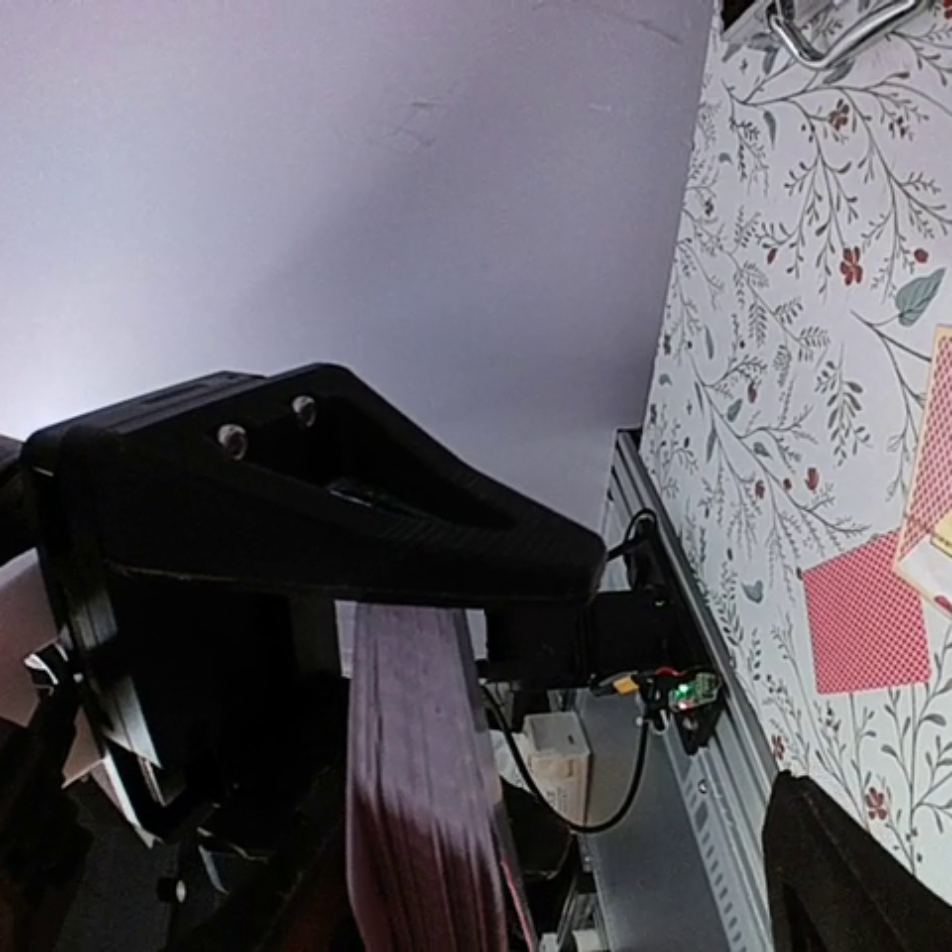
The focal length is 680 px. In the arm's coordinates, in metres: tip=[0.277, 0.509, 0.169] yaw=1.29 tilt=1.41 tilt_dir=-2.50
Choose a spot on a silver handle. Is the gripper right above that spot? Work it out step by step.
Silver handle: at (851, 48)
Spot straight below the gripper: (575, 818)
Error right in the image ≈ -0.076 m, after correcting for the viewing angle (in raw pixels, the point is right of the landing spot)
Error up in the image ≈ 0.270 m
Image right, in the arm's axes = (cos(yaw), sin(yaw)) = (cos(1.29), sin(1.29)) = (0.277, 0.961)
Image up, in the arm's axes = (-sin(yaw), cos(yaw)) = (-0.961, 0.277)
Move = error right · image right + error up · image up = -0.076 · (0.277, 0.961) + 0.270 · (-0.961, 0.277) = (-0.281, 0.002) m
Target = tip + move = (0.277, 0.509) + (-0.281, 0.002) = (-0.004, 0.511) m
Length of the move = √((-0.281)² + 0.002²) = 0.281 m
Lined up (within 0.02 m)? 0.281 ≥ 0.02, so no
